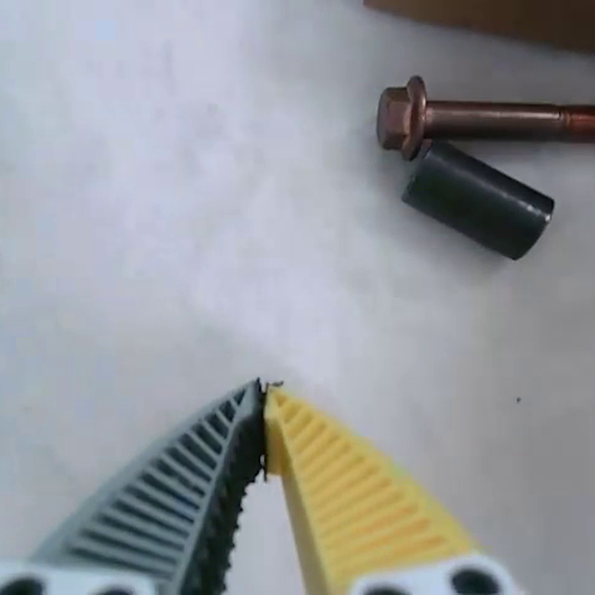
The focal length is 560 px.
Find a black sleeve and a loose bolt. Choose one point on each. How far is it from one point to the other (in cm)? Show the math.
Black sleeve: pixel (479, 200), depth ≈ 14.0 cm
Loose bolt: pixel (517, 120), depth ≈ 14.7 cm
Offset in the image plane ≈ 2.5 cm
Depth offset = 14.7 - 14.0 = 0.7 cm
Distance = sqrt(offset in the image plane^2 + depth offset^2) = sqrt(2.5^2 + 0.7^2) = 2.6 cm
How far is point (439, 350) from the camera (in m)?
0.15
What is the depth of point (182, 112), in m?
0.16
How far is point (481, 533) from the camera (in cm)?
14.4
